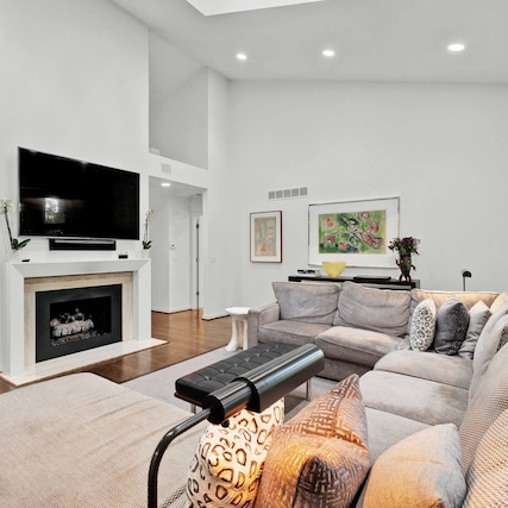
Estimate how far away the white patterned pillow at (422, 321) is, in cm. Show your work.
Edges: (424, 299), (420, 351)
True span ≈ 39.8 cm
Span in pixels = √((424 − 420)² + (351 − 299)²) = 52 px
Focal length ≈ 370 px
Depth = focal length × true span / span in pixels = 370 × 39.8 / 52 = 283.2 cm
